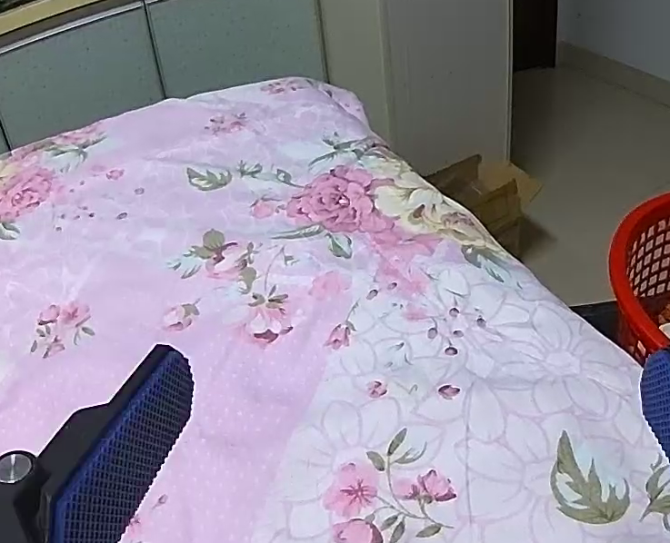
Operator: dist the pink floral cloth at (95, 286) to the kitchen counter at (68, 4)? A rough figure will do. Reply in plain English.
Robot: distance from the pink floral cloth at (95, 286) to the kitchen counter at (68, 4) is roughly 87 centimetres
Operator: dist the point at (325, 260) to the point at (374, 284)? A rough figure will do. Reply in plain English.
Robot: distance from the point at (325, 260) to the point at (374, 284) is roughly 3 centimetres
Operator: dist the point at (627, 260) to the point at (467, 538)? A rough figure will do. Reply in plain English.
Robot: distance from the point at (627, 260) to the point at (467, 538) is roughly 22 centimetres
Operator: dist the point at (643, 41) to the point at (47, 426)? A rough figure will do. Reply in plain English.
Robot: distance from the point at (643, 41) to the point at (47, 426) is roughly 236 centimetres
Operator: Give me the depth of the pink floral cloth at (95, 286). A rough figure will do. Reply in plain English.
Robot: The range from the camera to the pink floral cloth at (95, 286) is 34 centimetres.
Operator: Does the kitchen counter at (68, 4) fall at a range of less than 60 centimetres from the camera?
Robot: No.
